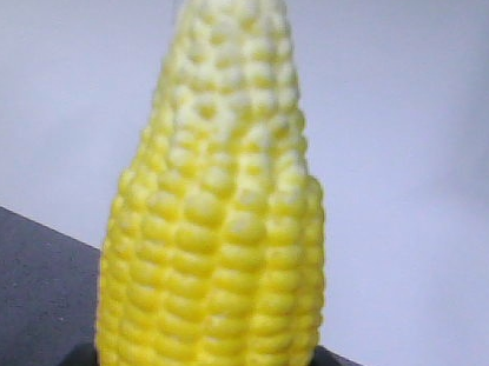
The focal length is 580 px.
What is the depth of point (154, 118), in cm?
9.6
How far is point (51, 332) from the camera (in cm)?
74.6
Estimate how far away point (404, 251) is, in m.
0.669
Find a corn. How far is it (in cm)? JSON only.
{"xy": [211, 300], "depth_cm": 9.1}
